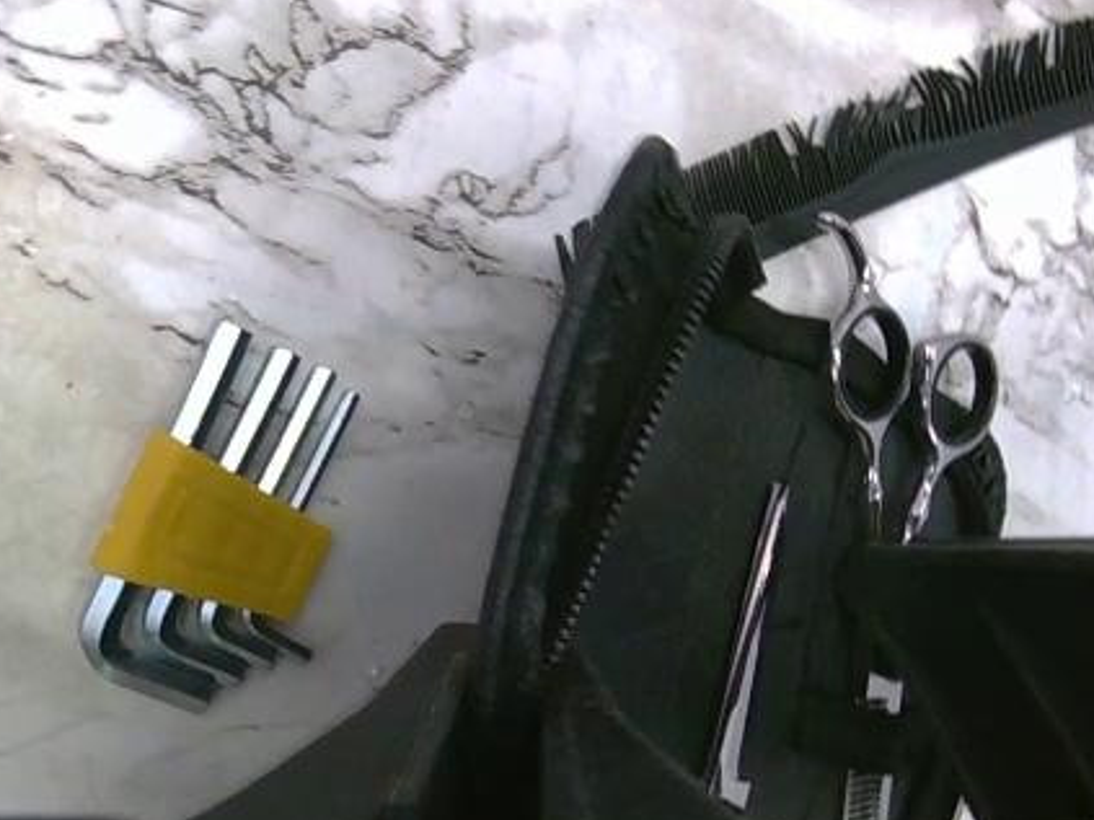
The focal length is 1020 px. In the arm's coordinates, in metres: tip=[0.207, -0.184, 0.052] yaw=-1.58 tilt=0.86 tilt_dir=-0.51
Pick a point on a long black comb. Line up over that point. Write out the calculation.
Long black comb: pixel (1040, 86)
Where the gripper would land: (402, 612)
Offset right in the image ~ 0.159 m
Offset up in the image ~ 0.110 m
Image right, in the arm's axes = (cos(yaw), sin(yaw)) = (cos(-1.58), sin(-1.58)) = (-0.009, -1.000)
Image up, in the arm's axes = (-sin(yaw), cos(yaw)) = (1.000, -0.009)
Move = offset right * image right + offset up * image up = 0.159 * (-0.009, -1.000) + 0.110 * (1.000, -0.009) = (0.109, -0.160) m
Target = tip + move = (0.207, -0.184) + (0.109, -0.160) = (0.316, -0.344) m
Distance to move = sqrt(0.109**2 + (-0.160)**2) = 0.194 m
Already lined up (within 0.02 m)? 0.194 >= 0.02, so no
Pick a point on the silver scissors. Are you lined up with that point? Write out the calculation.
Silver scissors: pixel (914, 368)
Where the gripper would land: (402, 612)
Offset right in the image ~ 0.117 m
Offset up in the image ~ 0.044 m
Image right, in the arm's axes = (cos(yaw), sin(yaw)) = (cos(-1.58), sin(-1.58)) = (-0.009, -1.000)
Image up, in the arm's axes = (-sin(yaw), cos(yaw)) = (1.000, -0.009)
Move = offset right * image right + offset up * image up = 0.117 * (-0.009, -1.000) + 0.044 * (1.000, -0.009) = (0.043, -0.117) m
Target = tip + move = (0.207, -0.184) + (0.043, -0.117) = (0.250, -0.301) m
Distance to move = sqrt(0.043**2 + (-0.117)**2) = 0.125 m
Lined up (within 0.02 m)? 0.125 >= 0.02, so no
